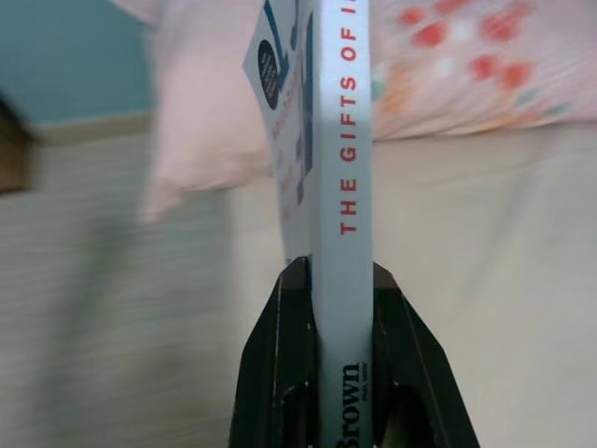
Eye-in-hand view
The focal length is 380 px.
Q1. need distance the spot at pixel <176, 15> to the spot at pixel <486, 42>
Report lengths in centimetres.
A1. 33.4

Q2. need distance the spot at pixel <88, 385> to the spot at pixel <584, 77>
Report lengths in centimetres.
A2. 101.2

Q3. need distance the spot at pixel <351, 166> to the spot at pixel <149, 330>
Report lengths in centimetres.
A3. 83.8

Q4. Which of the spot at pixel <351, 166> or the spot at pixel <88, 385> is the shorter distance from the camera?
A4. spot at pixel <351, 166>

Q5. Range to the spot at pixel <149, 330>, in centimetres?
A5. 80.3

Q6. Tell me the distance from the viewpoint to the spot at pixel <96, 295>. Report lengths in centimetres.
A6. 81.7

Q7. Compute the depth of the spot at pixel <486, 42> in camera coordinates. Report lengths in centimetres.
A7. 40.0

